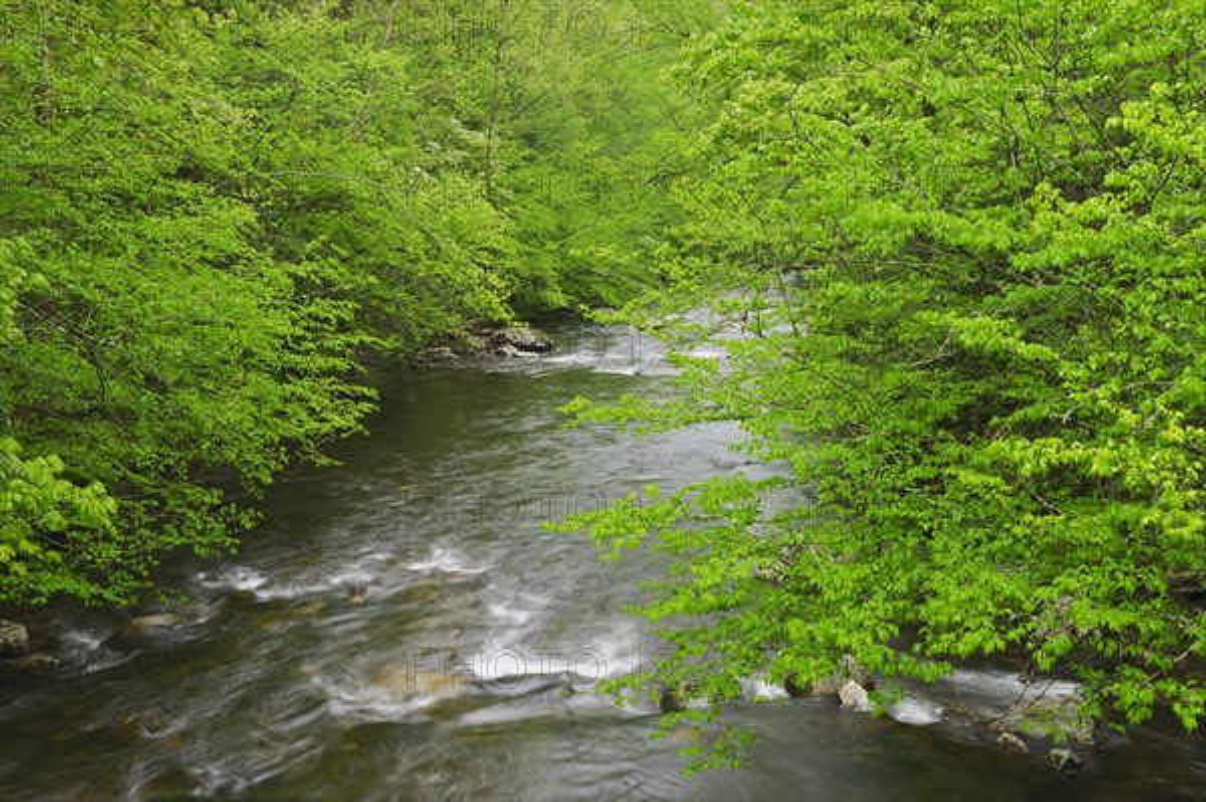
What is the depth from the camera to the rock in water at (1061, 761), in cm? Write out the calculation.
Opposite edges: (1046, 758), (1082, 762)
True span across the view ≈ 35.3 cm
Apparent span = sqrt((1082 - 1046)^2 + (762 - 758)^2) = 36 px
Focal length ≈ 810 px
Depth = focal length * true span / apparent span = 810 * 35.3 / 36 = 794.2 cm
